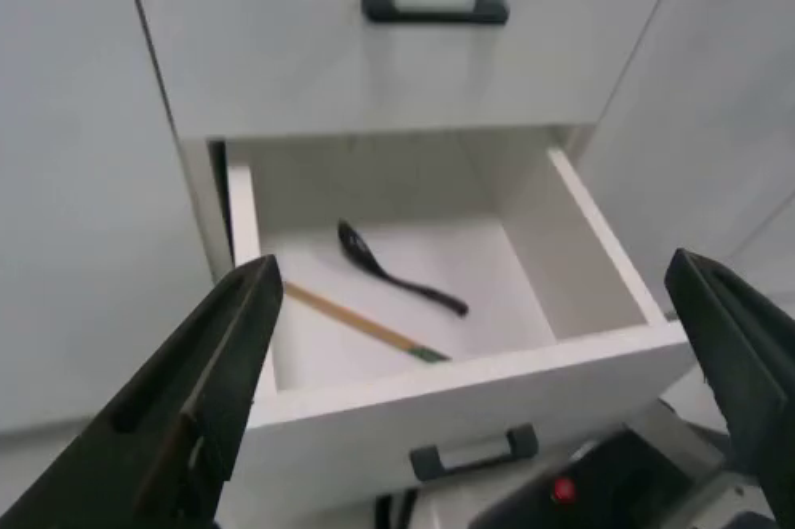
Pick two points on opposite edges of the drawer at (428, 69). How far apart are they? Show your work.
Actual size ≈ 37.1 cm
Edge pixels: (160, 69), (621, 69)
Apparent size = 621 - 160 = 461 px
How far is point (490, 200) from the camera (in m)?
0.61
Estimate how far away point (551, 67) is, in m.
0.44
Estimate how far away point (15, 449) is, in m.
0.67
